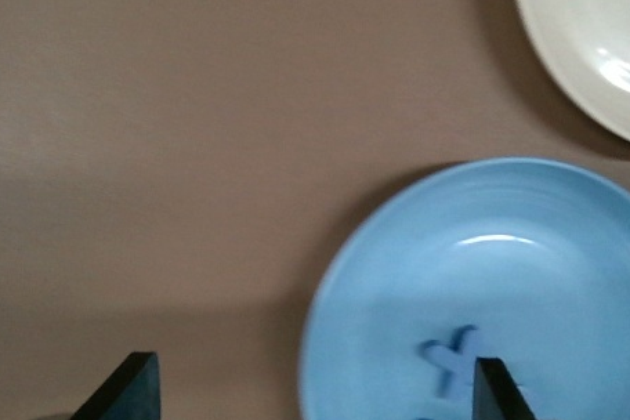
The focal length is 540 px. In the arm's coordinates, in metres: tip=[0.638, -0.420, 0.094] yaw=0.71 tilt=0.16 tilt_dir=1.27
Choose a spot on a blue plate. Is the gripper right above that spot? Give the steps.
Blue plate: at (529, 263)
Spot straight below the gripper: (306, 321)
Error right in the image ≈ 0.113 m
Error up in the image ≈ 0.019 m
Image right, in the arm's axes = (cos(yaw), sin(yaw)) = (cos(0.71), sin(0.71)) = (0.758, 0.652)
Image up, in the arm's axes = (-sin(yaw), cos(yaw)) = (-0.652, 0.758)
Move = error right × image right + error up × image up = 0.113 × (0.758, 0.652) + 0.019 × (-0.652, 0.758) = (0.073, 0.088) m
Goal = tip + move = (0.638, -0.420) + (0.073, 0.088) = (0.711, -0.332) m
Distance to move = √(0.073² + 0.088²) = 0.114 m
Lined up (within 0.02 m)? 0.114 ≥ 0.02, so no
